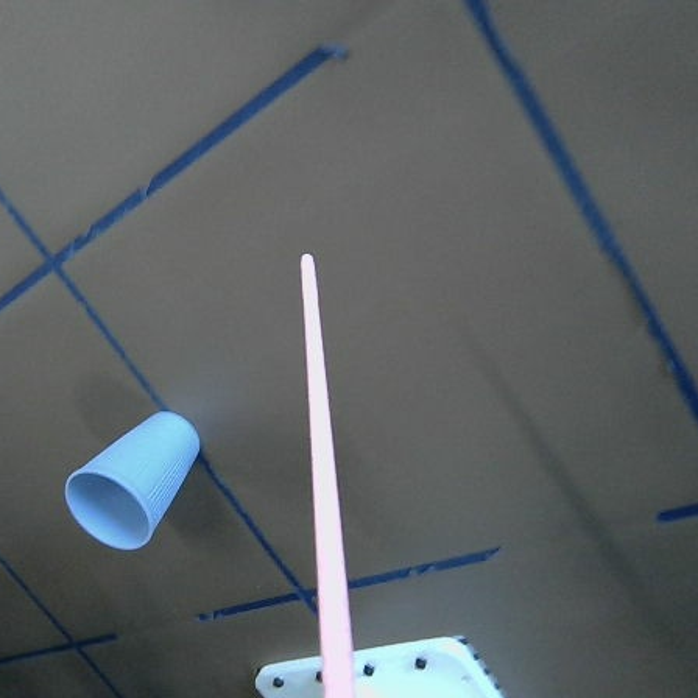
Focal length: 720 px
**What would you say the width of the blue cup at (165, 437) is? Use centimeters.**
Maybe 6.9 cm.

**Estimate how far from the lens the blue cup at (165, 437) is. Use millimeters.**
It's 622 mm away.

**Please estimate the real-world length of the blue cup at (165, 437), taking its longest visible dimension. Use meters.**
0.126 m end to end.

